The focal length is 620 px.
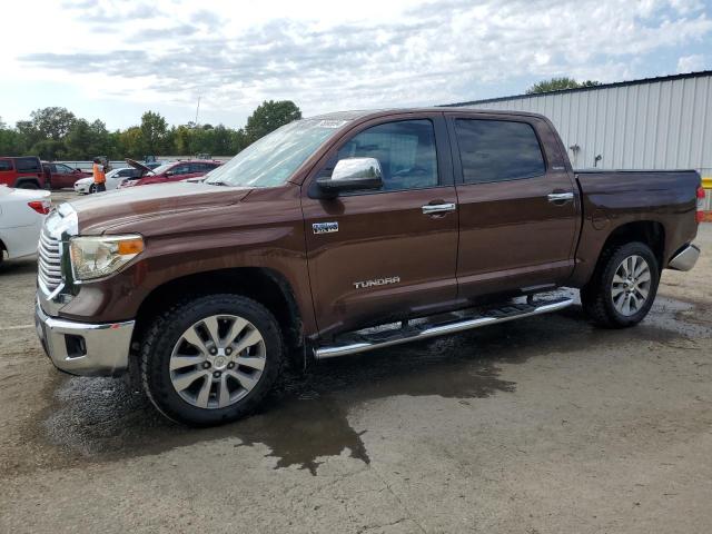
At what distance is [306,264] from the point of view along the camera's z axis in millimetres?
3818

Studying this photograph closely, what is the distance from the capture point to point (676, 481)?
119 inches

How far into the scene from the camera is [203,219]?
3.54 meters

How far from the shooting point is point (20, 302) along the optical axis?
6906mm

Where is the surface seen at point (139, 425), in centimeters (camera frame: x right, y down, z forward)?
(-129, 94, 371)

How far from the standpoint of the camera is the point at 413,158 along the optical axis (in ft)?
14.3

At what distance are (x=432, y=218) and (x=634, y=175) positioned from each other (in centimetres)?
230

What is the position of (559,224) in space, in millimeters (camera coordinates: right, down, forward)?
(1600, -338, 4922)

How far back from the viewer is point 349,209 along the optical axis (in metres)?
3.95

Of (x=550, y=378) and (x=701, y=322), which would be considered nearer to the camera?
(x=550, y=378)

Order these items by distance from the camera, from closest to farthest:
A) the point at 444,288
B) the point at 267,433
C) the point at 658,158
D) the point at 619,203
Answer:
the point at 267,433
the point at 444,288
the point at 619,203
the point at 658,158

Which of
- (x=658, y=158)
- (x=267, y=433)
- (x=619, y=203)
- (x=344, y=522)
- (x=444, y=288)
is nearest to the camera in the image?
(x=344, y=522)

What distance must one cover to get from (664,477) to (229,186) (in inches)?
122

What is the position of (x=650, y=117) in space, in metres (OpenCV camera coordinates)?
(8.47, -4.31, 17.98)

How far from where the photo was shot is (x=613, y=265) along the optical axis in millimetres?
5352

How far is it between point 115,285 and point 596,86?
19.2 meters

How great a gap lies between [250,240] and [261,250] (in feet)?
0.29

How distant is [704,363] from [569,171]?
5.88 ft

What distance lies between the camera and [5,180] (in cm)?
2473

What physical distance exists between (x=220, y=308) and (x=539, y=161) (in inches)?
113

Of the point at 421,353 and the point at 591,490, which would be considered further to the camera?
the point at 421,353

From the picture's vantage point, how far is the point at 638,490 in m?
2.94

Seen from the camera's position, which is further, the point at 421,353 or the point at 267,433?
the point at 421,353
